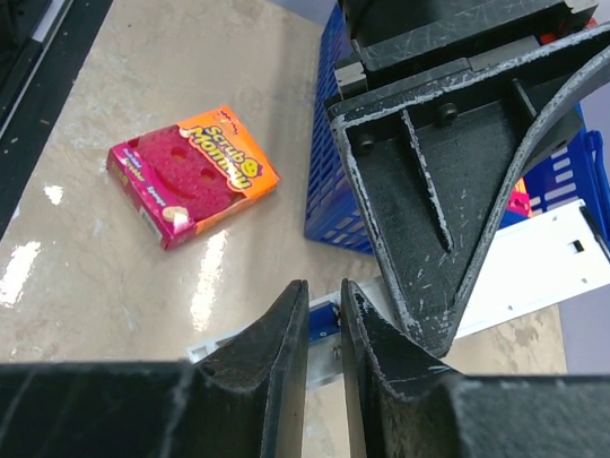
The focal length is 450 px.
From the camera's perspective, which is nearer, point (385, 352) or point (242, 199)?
point (385, 352)

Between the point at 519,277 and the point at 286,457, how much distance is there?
0.10 metres

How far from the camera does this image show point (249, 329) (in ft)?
0.32

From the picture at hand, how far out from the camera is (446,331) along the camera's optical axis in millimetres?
137

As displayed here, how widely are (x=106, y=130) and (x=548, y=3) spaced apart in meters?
0.43

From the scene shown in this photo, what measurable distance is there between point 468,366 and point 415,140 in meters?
0.47

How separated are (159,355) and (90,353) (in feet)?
0.18

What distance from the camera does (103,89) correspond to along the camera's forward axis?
485mm

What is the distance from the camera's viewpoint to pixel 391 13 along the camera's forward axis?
0.17 meters

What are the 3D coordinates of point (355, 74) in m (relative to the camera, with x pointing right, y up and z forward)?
(0.016, 0.050, 0.144)

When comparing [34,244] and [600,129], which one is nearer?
[34,244]

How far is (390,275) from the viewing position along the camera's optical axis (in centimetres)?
14.3

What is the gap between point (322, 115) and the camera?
0.56 meters

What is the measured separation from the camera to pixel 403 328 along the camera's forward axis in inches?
5.51

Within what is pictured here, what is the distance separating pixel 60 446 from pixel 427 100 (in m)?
0.14

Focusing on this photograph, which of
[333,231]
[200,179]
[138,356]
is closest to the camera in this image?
[138,356]

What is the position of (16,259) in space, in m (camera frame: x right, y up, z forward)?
(-0.248, -0.026, 0.391)

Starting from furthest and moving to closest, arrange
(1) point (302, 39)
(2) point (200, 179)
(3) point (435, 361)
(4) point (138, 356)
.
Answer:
(1) point (302, 39) > (2) point (200, 179) > (4) point (138, 356) > (3) point (435, 361)

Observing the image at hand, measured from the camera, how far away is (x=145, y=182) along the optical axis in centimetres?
42.0

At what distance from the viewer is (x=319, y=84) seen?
609 millimetres

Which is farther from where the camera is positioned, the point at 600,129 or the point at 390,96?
the point at 600,129

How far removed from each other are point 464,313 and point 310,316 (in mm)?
51

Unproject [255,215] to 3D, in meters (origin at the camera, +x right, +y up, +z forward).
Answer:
(-0.054, 0.015, 0.501)
